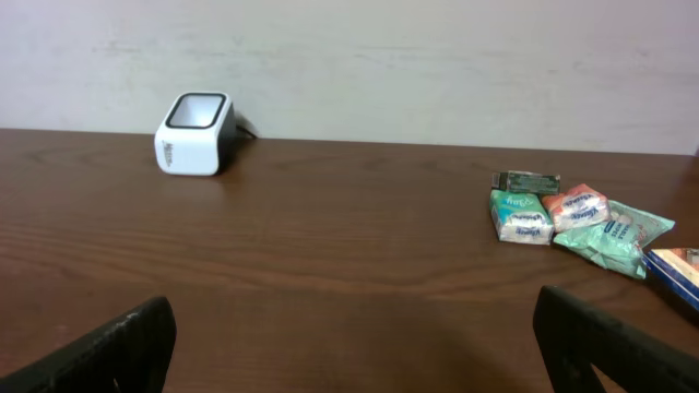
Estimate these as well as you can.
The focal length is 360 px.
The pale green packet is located 36.4 centimetres from the end effector's fingertips.
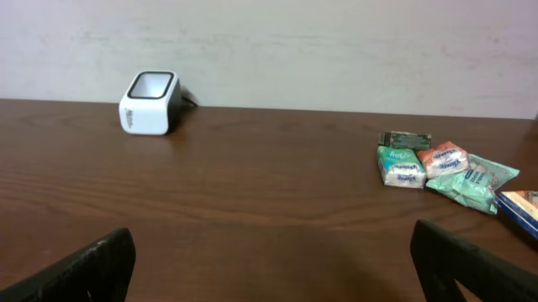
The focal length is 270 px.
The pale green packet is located 36.4 centimetres from the end effector's fingertips.
